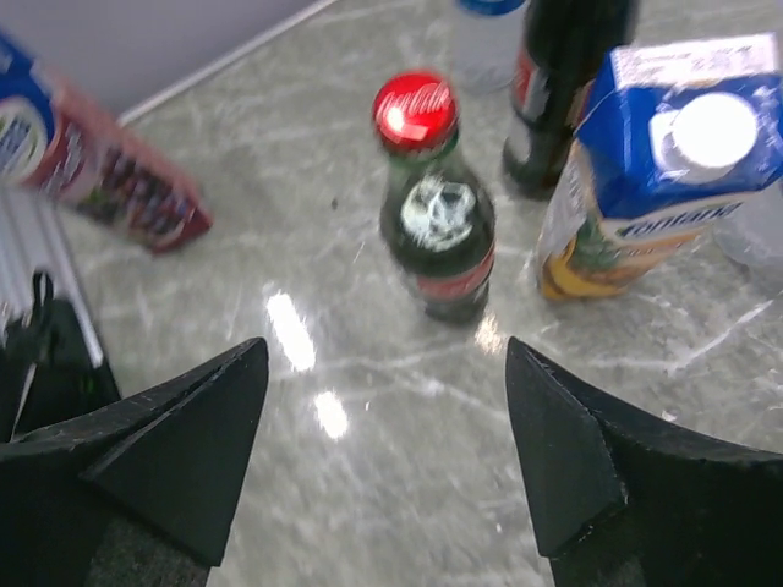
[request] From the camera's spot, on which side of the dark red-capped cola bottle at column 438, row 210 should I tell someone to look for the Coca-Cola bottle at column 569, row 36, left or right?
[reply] right
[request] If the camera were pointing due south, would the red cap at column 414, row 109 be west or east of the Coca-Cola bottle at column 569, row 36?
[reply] east
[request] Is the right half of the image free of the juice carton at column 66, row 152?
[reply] yes
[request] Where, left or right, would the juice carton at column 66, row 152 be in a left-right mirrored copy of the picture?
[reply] right
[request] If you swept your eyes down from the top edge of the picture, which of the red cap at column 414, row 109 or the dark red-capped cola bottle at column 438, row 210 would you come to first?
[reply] the red cap
